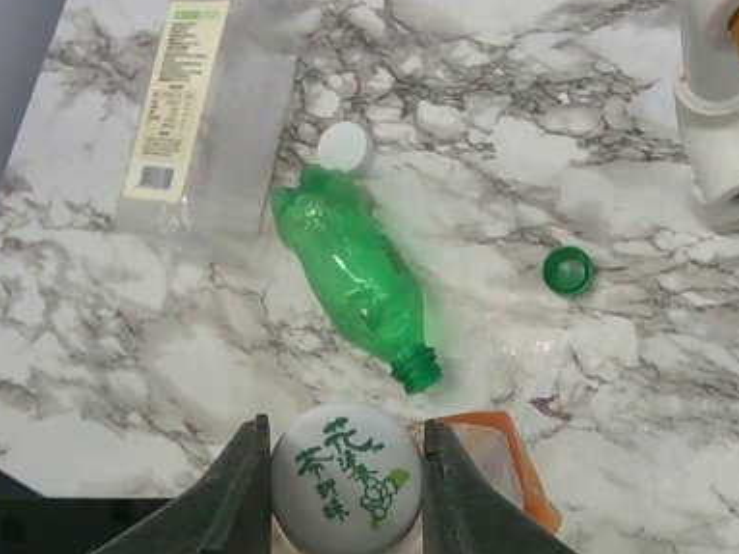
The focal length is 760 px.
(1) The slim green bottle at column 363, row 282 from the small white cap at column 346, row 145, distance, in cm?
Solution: 12.3
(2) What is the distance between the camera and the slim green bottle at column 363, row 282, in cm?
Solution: 46.2
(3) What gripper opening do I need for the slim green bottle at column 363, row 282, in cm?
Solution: 5.7
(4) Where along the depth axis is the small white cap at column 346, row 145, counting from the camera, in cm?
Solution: 53.0
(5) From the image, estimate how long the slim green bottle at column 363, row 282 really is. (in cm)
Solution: 15.6
